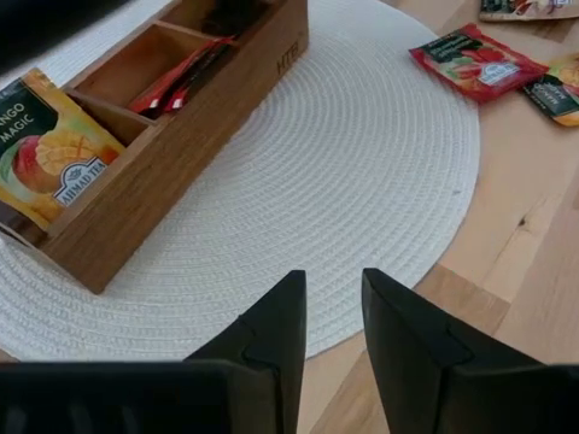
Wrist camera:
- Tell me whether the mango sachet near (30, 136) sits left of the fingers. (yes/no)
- yes
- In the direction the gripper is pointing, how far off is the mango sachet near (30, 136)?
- About 111 mm, forward only.
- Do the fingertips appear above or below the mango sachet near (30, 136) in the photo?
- The fingertips appear below the mango sachet near (30, 136) in the photo.
